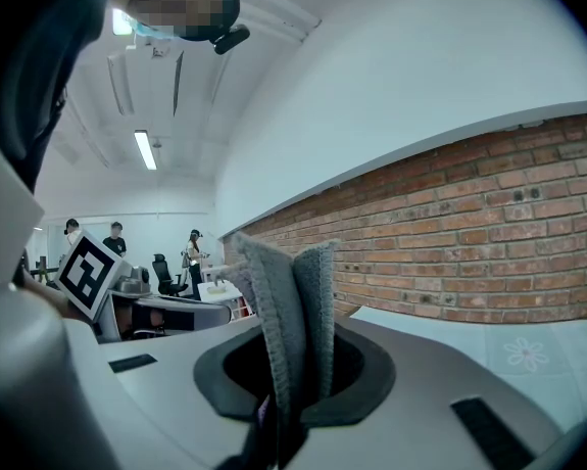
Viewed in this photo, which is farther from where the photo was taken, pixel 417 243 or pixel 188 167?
pixel 188 167

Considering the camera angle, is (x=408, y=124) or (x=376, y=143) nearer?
(x=408, y=124)

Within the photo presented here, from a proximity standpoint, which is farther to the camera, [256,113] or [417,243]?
[256,113]

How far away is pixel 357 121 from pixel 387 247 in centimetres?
57.7

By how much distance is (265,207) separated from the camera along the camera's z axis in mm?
1288

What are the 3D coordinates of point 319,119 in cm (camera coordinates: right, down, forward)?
(13.5, -63.9, 72.8)

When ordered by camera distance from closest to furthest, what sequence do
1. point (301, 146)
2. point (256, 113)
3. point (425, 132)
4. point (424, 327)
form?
point (425, 132) → point (424, 327) → point (301, 146) → point (256, 113)

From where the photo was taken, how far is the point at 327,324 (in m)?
0.073

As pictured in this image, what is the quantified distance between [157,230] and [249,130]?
2987 millimetres

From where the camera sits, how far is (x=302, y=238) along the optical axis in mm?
1125

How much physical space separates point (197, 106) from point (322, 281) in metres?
2.707

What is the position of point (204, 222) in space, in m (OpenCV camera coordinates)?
(-2.131, -0.305, 3.447)

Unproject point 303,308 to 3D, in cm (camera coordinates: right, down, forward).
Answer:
(0.5, 4.1, 8.2)

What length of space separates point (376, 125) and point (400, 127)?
105 mm

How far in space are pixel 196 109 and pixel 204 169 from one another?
5.783 ft

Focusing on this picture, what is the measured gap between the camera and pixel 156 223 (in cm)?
280.5

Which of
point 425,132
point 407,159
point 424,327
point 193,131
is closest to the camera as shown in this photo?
point 425,132

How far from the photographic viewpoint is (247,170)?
1617 millimetres

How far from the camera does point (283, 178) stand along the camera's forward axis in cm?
104.4

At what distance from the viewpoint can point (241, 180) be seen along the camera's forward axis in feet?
5.913

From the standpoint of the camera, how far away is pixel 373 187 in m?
0.670

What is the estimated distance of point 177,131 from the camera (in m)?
1.918

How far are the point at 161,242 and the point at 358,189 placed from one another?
12.800 ft
